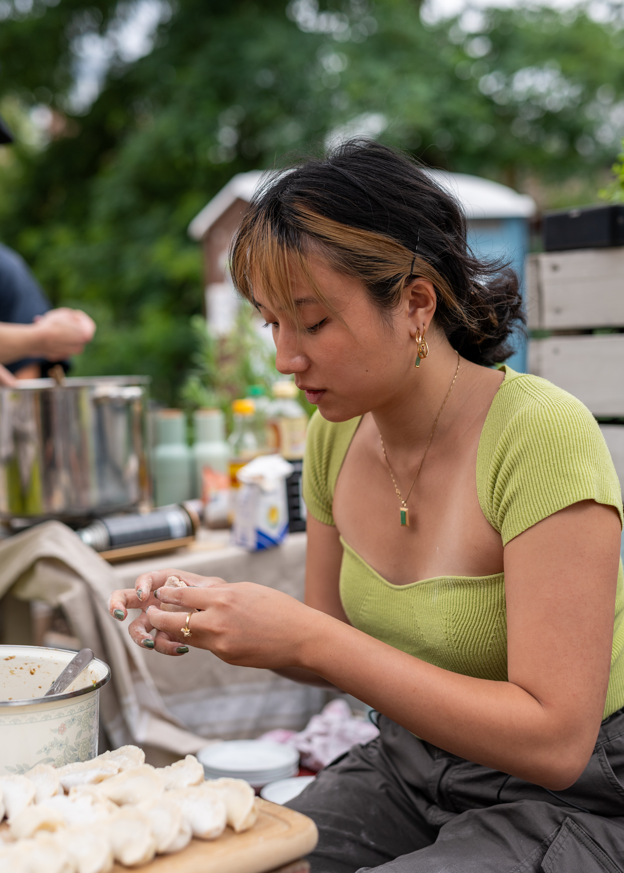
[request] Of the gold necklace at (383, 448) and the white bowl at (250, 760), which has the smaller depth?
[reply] Pretty sure it's the gold necklace.
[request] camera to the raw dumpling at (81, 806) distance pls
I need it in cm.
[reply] 105.6 cm or so.
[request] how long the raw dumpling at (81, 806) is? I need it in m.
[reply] I'd put the raw dumpling at (81, 806) at 0.068 m.
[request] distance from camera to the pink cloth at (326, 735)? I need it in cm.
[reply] 195.7 cm from the camera.
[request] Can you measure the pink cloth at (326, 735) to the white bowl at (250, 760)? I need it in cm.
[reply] Close to 17.9 cm.
